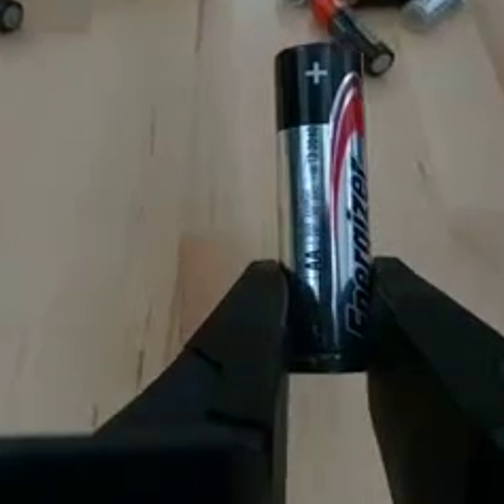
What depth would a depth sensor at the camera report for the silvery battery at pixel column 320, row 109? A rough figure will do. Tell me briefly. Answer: Maybe 11 cm.
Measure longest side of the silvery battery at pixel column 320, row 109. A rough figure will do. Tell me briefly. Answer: 5 cm, roughly.
